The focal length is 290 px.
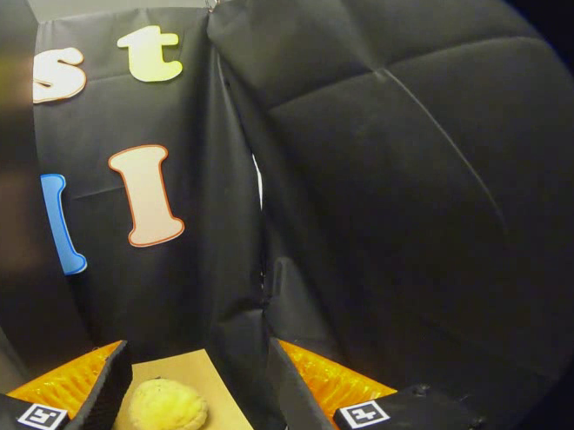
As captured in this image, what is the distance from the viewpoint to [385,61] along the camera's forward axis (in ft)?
0.91

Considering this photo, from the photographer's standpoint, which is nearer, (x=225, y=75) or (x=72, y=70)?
(x=72, y=70)

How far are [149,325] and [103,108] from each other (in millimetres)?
739

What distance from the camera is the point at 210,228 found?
0.79 m

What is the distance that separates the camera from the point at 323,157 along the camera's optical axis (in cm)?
46.4

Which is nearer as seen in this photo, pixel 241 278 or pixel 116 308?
pixel 116 308

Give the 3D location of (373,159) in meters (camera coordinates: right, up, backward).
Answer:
(0.121, 0.084, -0.364)

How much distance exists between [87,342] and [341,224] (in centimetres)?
58.9

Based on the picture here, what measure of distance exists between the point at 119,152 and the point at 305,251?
0.56 metres

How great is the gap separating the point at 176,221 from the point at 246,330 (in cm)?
46.1

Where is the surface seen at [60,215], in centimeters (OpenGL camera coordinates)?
(-53.7, 0.5, -51.0)

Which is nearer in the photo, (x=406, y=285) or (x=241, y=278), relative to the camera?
(x=406, y=285)

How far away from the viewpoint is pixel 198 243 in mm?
784

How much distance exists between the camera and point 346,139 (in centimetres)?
39.8

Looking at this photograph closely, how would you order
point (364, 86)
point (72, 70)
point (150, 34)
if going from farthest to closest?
1. point (150, 34)
2. point (72, 70)
3. point (364, 86)

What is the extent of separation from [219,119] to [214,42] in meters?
0.32

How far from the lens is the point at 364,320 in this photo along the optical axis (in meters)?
0.49

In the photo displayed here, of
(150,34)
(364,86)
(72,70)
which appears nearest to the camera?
(364,86)

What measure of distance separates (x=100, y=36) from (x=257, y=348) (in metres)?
1.27

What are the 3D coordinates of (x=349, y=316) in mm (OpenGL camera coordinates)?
(141, -230, -539)

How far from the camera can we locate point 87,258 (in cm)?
58.5

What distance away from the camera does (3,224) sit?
0.21 metres

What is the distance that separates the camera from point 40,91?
460 millimetres
